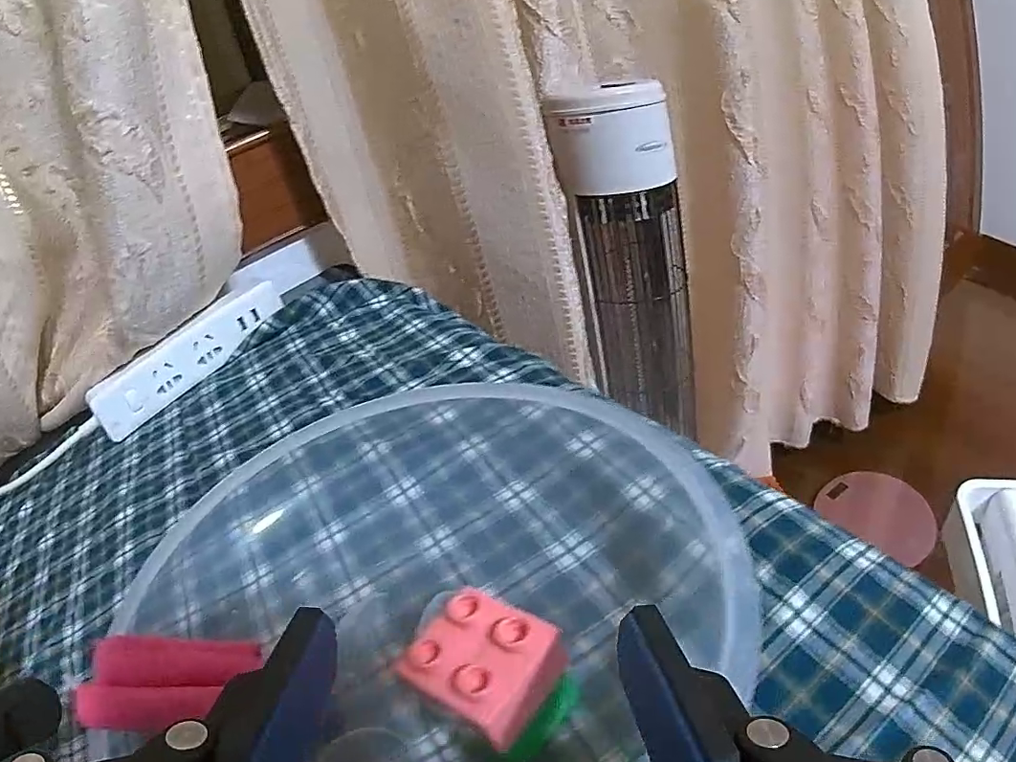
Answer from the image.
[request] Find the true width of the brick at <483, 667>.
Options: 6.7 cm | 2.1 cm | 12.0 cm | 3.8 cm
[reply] 3.8 cm
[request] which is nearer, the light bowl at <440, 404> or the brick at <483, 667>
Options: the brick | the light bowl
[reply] the brick
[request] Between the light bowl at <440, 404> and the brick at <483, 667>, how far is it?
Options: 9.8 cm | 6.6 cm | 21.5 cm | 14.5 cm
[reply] 14.5 cm
